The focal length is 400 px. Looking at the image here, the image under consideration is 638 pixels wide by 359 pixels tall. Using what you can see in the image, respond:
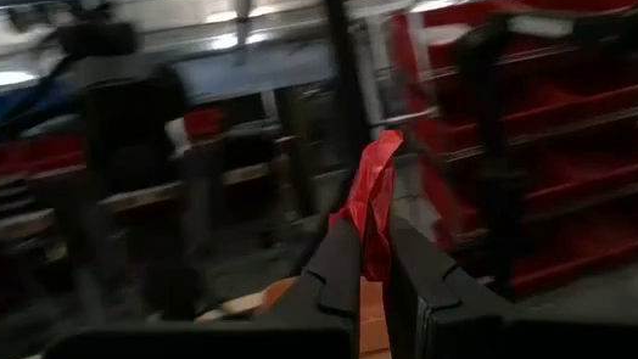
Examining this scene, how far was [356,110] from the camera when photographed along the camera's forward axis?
2.056ft

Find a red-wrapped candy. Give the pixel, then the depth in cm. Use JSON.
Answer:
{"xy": [371, 202], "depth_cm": 9.6}

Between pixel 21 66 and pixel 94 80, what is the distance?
4.067 metres

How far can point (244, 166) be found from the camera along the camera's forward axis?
27.6cm

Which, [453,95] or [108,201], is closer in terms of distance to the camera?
[108,201]

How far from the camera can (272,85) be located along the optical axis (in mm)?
3905

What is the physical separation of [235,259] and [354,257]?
3189 millimetres

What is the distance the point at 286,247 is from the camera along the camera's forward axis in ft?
10.395

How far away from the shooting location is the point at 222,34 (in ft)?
12.497

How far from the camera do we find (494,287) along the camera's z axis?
71.2cm

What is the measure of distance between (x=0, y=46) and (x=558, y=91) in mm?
4166

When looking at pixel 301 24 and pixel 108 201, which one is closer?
pixel 108 201

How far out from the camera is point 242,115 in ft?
12.101

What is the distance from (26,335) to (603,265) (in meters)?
3.617

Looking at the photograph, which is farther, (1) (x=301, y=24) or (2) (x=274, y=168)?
(1) (x=301, y=24)

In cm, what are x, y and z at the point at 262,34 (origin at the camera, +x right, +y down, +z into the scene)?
(-56.4, -144.4, 388.2)

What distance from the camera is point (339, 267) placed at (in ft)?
0.248

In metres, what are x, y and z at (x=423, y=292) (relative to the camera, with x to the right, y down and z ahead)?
(0.017, 0.019, 0.065)
